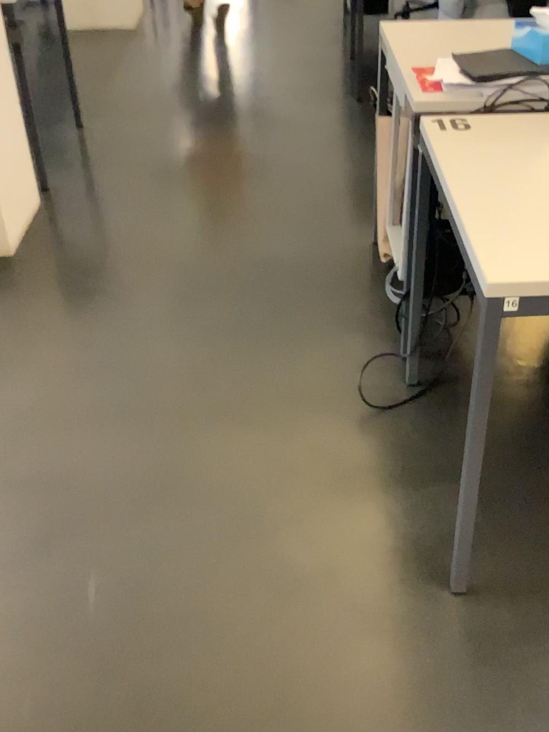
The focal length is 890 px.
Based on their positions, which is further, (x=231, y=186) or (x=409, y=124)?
(x=231, y=186)

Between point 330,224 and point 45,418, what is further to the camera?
point 330,224

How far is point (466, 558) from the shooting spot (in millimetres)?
1819

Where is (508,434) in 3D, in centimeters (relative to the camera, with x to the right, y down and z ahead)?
(60, 17, 222)

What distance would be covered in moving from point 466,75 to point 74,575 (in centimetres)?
155

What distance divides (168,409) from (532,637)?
3.71ft

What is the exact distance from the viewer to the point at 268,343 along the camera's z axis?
2651 mm

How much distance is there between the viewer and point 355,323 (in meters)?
2.74

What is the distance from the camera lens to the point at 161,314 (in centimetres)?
282

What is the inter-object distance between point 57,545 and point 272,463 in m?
0.54

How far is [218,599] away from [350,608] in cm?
27

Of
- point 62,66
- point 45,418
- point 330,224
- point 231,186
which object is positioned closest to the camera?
point 45,418

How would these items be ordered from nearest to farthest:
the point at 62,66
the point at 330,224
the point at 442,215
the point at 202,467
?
the point at 442,215 < the point at 202,467 < the point at 330,224 < the point at 62,66

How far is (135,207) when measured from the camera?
3512mm

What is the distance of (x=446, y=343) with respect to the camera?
253 centimetres

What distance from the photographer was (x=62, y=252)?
320 centimetres

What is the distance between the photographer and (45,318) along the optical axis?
2815mm

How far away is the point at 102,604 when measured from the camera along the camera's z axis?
1.82 metres

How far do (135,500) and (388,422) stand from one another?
0.68 metres

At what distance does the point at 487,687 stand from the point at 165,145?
121 inches

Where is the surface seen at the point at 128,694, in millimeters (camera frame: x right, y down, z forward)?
(-272, 610, 1630)

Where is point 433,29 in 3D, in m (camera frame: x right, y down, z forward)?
(0.49, -1.03, 2.75)

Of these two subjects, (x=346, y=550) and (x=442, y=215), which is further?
(x=346, y=550)
